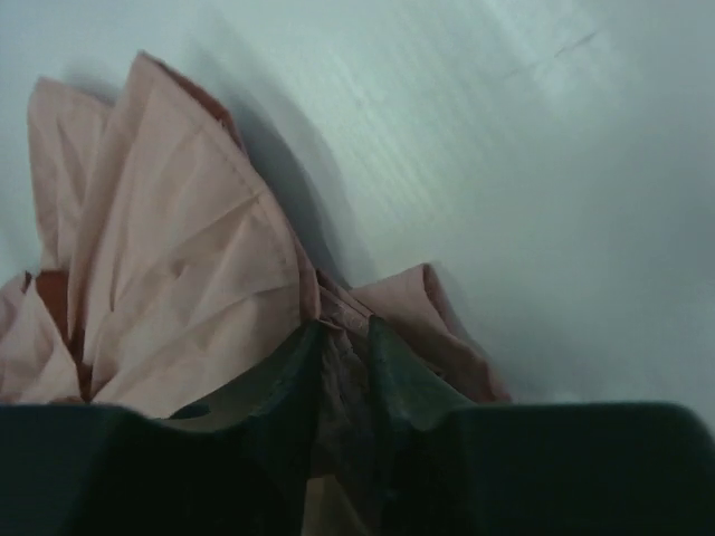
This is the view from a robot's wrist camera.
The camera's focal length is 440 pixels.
- Camera-to-spot at <260, 334> range, in cm? Return JSON.
- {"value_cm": 15.2}
- Which is more close to camera, the spot at <2, 84> or the spot at <329, 497>? Return JSON.
- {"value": "spot at <329, 497>"}
- does the spot at <509, 321> exceed 30 cm in distance from the camera
Return JSON.
- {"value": false}
- Roughly how far is the spot at <329, 497> from the spot at <260, 334> in the actual scene, in cm? Return JSON.
- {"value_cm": 5.8}
- the spot at <626, 352> vs the spot at <225, 290>, which is further away
Return JSON.
- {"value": "spot at <225, 290>"}
- How far is the spot at <308, 49> from me, looking through this camera, in cm? Return JSON.
- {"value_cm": 15.5}
